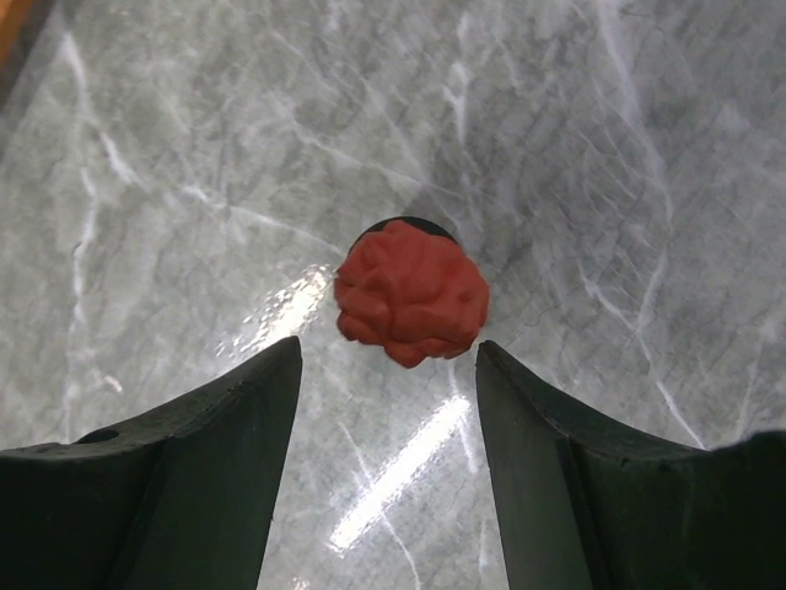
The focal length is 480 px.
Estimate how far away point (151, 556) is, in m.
0.068
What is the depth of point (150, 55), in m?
0.174
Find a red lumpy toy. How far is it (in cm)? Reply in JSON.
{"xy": [410, 291], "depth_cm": 12.6}
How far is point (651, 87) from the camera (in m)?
0.159
